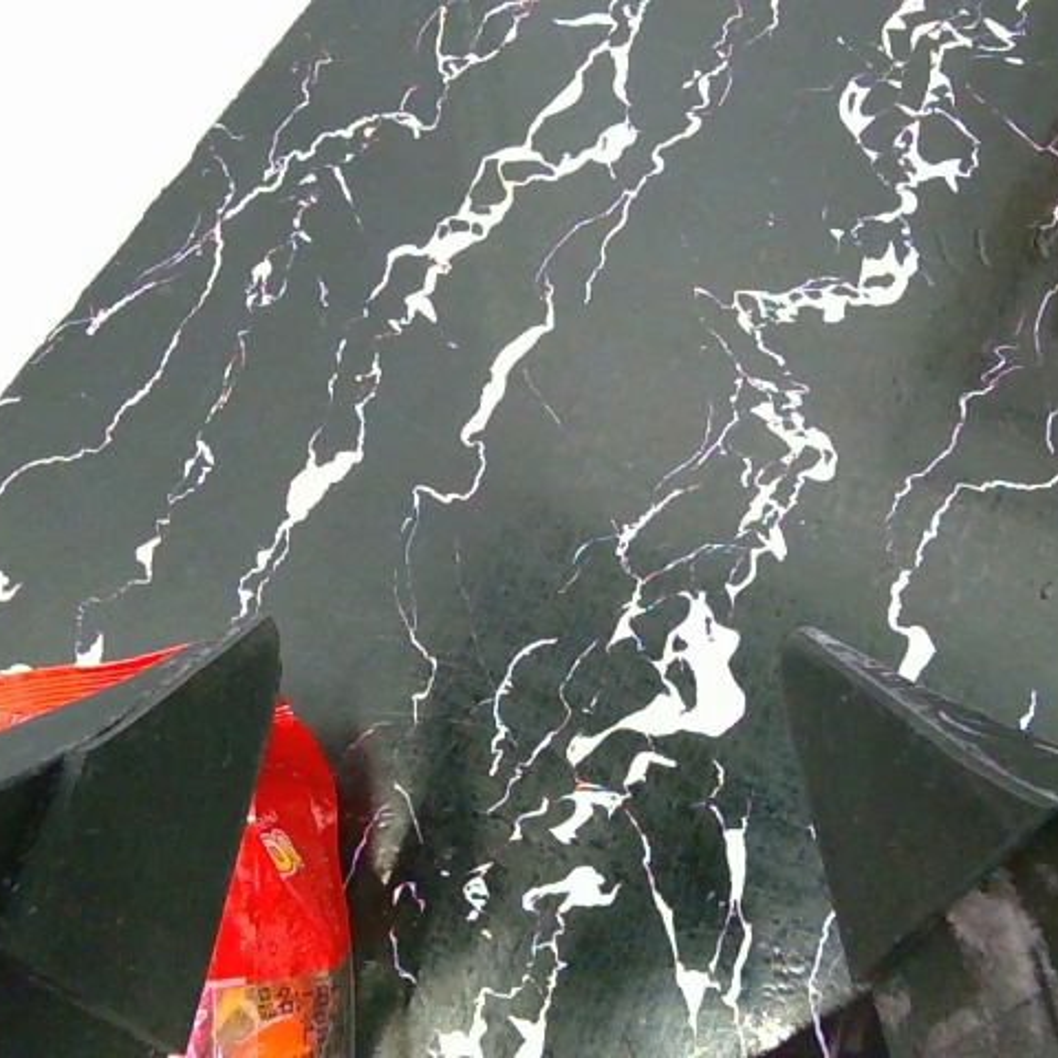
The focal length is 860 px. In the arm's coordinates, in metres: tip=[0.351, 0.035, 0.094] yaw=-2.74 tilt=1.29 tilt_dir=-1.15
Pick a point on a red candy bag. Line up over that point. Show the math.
Red candy bag: pixel (278, 1001)
Going straight down, the gripper lands at: (545, 740)
Gap right in the image ≈ -0.048 m
Gap up in the image ≈ -0.059 m
Image right, in the arm's axes = (cos(yaw), sin(yaw)) = (cos(-2.74), sin(-2.74)) = (-0.920, -0.391)
Image up, in the arm's axes = (-sin(yaw), cos(yaw)) = (0.391, -0.920)
Move = gap right × image right + gap up × image up = -0.048 × (-0.920, -0.391) + (-0.059) × (0.391, -0.920) = (0.021, 0.073) m
Target = tip + move = (0.351, 0.035) + (0.021, 0.073) = (0.372, 0.108) m
Distance to move = √(0.021² + 0.073²) = 0.076 m
Already lined up (within 0.02 m)? 0.076 ≥ 0.02, so no
